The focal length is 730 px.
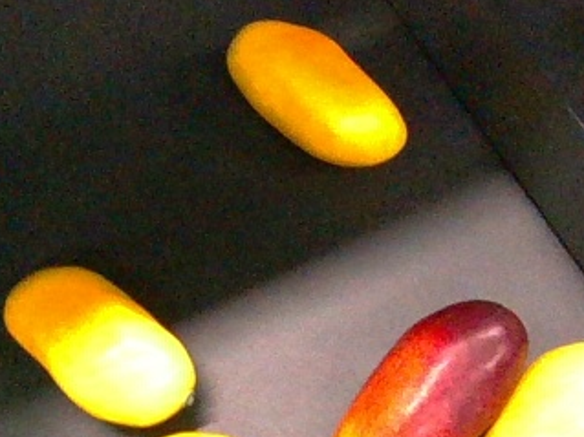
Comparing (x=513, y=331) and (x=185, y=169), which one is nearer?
(x=513, y=331)

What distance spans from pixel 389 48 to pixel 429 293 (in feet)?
0.599

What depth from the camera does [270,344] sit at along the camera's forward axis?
0.422 meters

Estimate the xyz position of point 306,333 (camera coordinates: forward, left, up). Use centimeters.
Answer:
(42.5, -0.8, -6.8)

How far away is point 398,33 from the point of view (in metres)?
0.526

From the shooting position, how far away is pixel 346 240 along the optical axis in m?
0.457

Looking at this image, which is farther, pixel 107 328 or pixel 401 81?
pixel 401 81

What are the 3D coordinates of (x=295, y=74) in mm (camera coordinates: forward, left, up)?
(463, -2, 87)

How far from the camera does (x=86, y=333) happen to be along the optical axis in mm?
372

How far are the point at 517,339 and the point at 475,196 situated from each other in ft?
0.408

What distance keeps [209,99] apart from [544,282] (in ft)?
0.813

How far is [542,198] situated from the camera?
45.8 centimetres

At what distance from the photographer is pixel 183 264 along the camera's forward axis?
0.452 meters

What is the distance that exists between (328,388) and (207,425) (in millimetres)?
71

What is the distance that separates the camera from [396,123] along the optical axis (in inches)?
18.19

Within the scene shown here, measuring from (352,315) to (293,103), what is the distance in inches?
5.34

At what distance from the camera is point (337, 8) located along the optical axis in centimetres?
53.6

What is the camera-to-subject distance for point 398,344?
0.382 metres

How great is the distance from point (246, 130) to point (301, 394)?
0.609ft

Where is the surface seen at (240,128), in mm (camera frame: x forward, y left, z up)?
(497, 35, 59)
